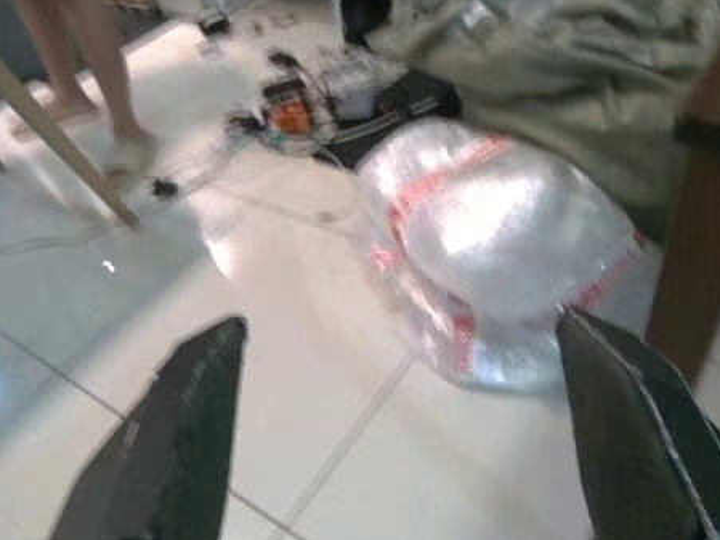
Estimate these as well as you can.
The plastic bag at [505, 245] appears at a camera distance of 89cm.
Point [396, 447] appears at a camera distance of 102cm.
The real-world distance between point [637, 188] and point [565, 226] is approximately 17cm.
